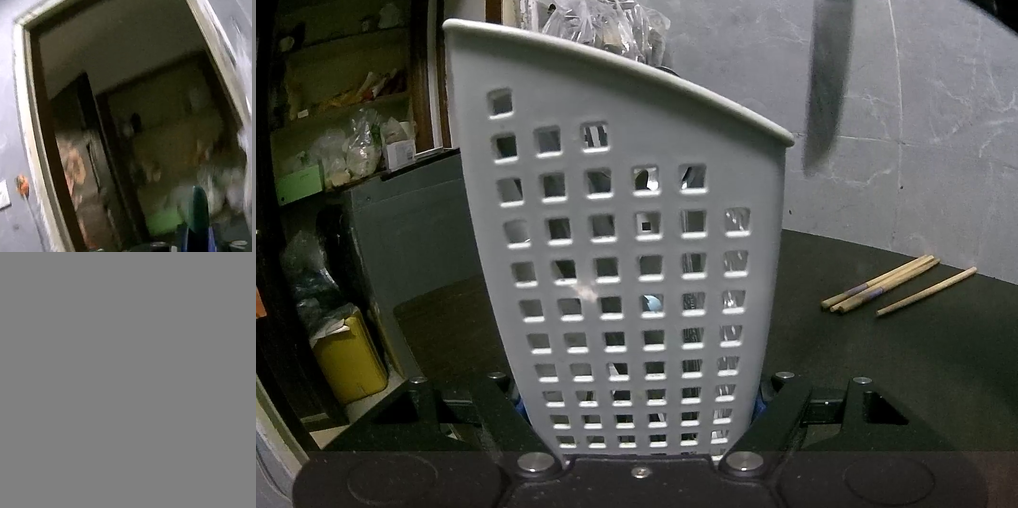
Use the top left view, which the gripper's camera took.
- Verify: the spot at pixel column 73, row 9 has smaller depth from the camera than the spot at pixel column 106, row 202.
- yes
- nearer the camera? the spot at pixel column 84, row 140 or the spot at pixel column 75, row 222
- the spot at pixel column 75, row 222
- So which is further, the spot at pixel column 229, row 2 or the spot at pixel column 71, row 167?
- the spot at pixel column 71, row 167
